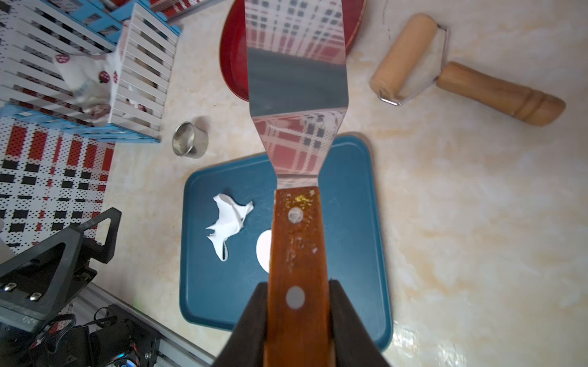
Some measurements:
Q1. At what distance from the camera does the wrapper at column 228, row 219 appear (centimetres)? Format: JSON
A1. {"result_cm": 37.8}

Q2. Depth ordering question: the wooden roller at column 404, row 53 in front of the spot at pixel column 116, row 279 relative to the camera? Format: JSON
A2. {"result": true}

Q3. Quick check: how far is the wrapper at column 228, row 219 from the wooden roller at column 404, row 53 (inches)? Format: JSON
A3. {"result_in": 14.2}

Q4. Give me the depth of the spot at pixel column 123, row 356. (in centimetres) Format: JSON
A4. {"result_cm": 42.3}

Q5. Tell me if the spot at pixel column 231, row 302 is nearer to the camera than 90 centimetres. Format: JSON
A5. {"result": true}

